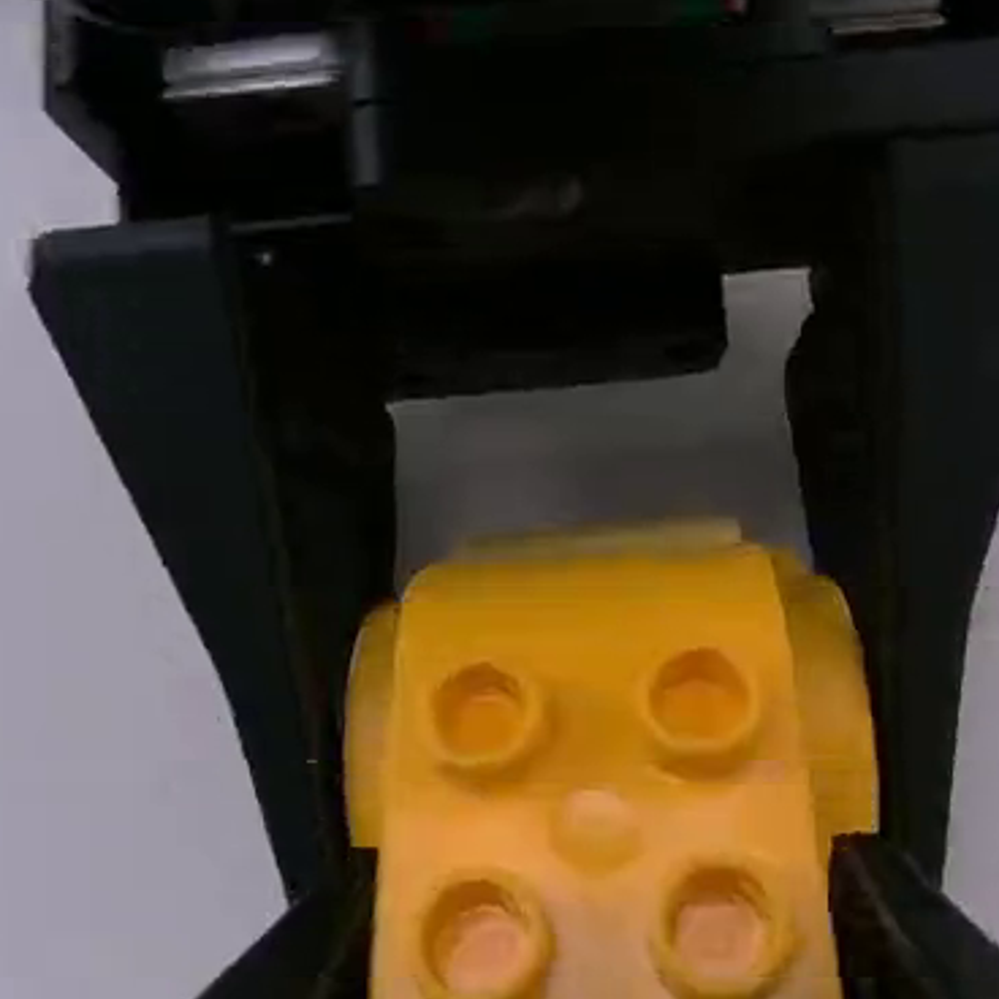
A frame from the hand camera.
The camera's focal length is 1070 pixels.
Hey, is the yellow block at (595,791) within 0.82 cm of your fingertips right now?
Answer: No.
